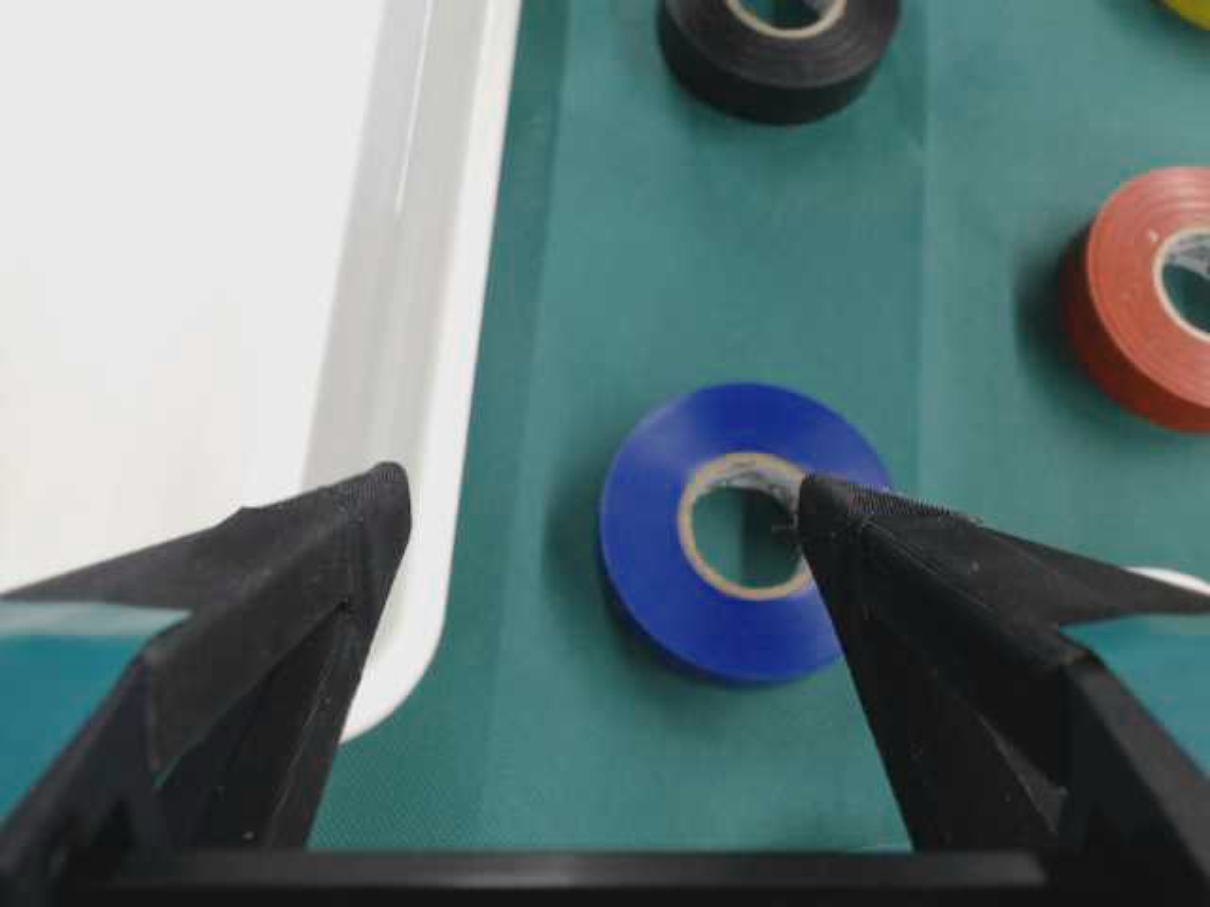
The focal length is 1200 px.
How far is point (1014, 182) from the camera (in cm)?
35.3
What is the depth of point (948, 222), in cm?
34.6
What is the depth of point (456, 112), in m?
0.304
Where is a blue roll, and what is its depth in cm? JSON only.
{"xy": [728, 435], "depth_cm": 29.8}
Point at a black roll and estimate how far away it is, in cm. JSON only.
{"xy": [766, 74], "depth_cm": 33.7}
